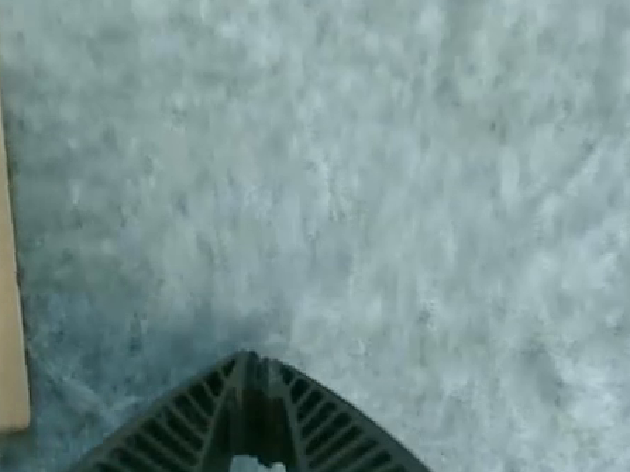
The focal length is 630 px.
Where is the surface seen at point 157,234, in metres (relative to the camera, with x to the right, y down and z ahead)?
(-0.038, 0.000, 0.151)

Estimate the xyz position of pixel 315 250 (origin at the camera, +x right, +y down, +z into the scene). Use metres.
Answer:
(0.000, 0.003, 0.147)

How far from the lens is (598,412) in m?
0.133

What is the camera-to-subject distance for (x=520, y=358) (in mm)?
137

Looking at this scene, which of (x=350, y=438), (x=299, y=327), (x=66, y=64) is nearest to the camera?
(x=350, y=438)

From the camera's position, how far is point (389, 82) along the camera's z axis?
15.7 cm

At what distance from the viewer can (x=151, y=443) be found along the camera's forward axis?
98 millimetres

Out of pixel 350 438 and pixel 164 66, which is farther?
pixel 164 66

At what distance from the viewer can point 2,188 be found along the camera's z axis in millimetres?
154

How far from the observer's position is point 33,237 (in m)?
0.154

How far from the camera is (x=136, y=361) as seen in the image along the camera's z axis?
144 mm

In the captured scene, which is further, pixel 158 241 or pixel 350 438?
pixel 158 241

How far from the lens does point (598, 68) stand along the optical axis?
0.504 feet

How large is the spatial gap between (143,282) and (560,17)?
0.391 ft

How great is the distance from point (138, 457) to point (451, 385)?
0.070 m

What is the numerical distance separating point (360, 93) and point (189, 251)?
0.056 meters

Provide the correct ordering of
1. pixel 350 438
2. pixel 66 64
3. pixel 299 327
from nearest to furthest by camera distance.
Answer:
pixel 350 438, pixel 299 327, pixel 66 64

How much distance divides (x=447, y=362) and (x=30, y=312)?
0.319 ft

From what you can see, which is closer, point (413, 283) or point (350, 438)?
point (350, 438)

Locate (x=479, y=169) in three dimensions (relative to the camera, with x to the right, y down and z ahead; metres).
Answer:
(0.038, -0.015, 0.149)

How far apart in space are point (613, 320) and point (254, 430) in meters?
0.080

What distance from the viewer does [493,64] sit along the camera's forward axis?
15.6 cm

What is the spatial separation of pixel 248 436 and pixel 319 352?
0.030 meters
